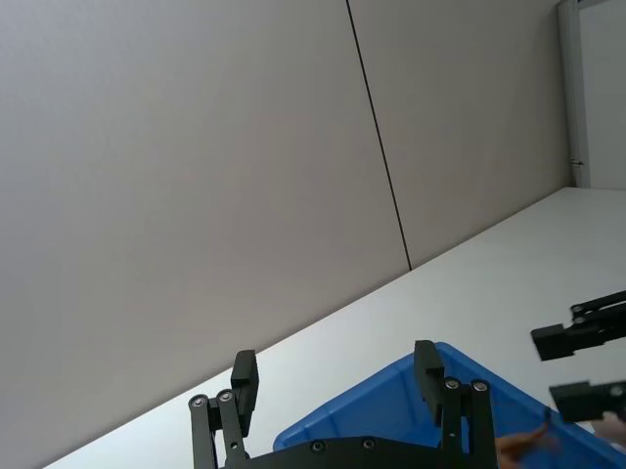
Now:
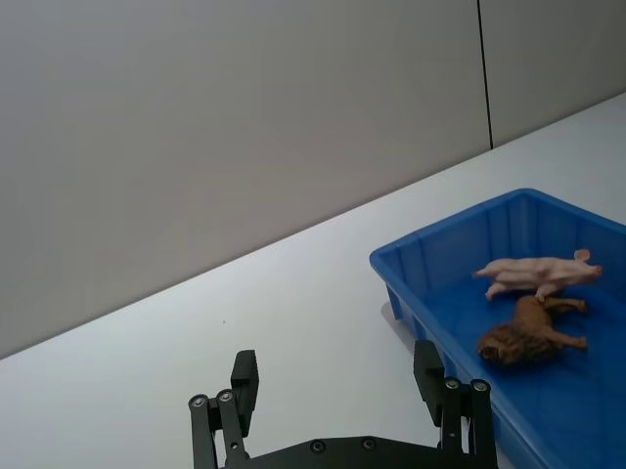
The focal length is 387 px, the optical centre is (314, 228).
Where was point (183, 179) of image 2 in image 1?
[70, 333]
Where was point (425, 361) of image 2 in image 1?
on the gripper
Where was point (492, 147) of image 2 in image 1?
[410, 267]
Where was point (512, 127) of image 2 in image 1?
[425, 248]
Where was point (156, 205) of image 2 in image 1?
[33, 368]
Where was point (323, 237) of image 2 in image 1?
hidden
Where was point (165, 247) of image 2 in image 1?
[43, 417]
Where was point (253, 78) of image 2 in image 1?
[157, 220]
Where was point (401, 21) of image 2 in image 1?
[310, 158]
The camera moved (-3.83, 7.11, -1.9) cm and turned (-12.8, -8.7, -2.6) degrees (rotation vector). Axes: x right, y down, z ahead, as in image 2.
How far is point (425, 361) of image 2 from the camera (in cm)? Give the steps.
Match in image 1: it moves with the camera, so can't triangulate
Depth by eye ≈ 16.3 cm
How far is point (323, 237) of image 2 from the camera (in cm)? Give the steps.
Match in image 1: hidden, so can't triangulate
Depth by eye ≈ 54.5 cm
